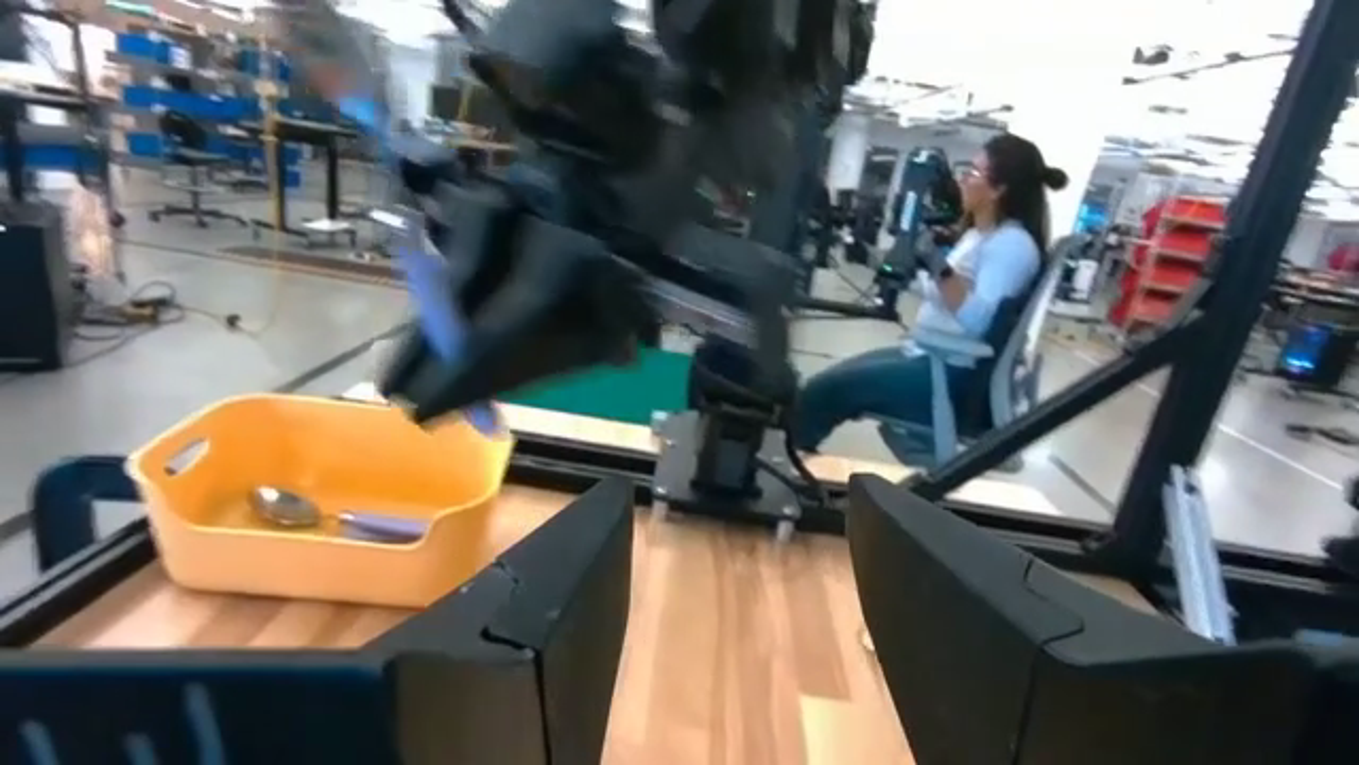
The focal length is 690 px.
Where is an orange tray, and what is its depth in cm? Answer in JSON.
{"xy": [342, 453], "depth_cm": 51.5}
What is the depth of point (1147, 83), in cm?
424.1
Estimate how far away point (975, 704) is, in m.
0.07
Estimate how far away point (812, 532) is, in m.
0.59
